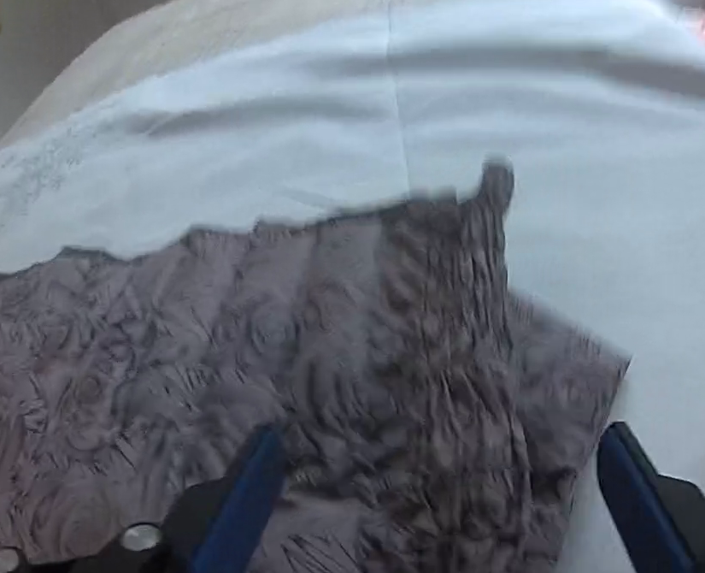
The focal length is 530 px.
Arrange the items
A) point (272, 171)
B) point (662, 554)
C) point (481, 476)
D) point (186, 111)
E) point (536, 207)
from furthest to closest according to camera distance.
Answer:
1. point (186, 111)
2. point (272, 171)
3. point (536, 207)
4. point (481, 476)
5. point (662, 554)

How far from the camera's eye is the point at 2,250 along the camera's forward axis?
1.333 ft

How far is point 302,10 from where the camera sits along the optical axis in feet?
1.914

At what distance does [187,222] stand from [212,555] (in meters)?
0.274

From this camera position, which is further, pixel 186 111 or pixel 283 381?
pixel 186 111

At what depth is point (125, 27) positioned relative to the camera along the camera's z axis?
2.922ft

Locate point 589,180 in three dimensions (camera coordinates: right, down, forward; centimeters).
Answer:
(12.6, -5.8, 25.8)

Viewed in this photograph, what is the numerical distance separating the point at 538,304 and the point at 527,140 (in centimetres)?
12.7

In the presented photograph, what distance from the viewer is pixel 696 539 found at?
67 millimetres

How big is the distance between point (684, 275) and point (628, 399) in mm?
73

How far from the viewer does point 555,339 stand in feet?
0.635

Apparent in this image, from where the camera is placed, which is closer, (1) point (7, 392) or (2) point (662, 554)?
(2) point (662, 554)

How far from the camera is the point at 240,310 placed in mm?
218

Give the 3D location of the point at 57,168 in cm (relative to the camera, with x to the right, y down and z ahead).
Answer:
(-31.4, -12.1, 47.9)

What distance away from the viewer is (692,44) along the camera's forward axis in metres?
0.332

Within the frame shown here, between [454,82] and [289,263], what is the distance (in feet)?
0.680

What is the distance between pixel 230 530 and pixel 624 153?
0.281 metres

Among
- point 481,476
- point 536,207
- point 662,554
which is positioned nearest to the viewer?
point 662,554

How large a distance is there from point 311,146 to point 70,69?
0.744 m

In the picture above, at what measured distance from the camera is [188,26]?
2.330ft

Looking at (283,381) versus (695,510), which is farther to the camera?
(283,381)

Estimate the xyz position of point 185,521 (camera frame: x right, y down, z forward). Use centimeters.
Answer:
(-3.1, 4.1, 8.4)

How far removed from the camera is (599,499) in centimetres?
15.5
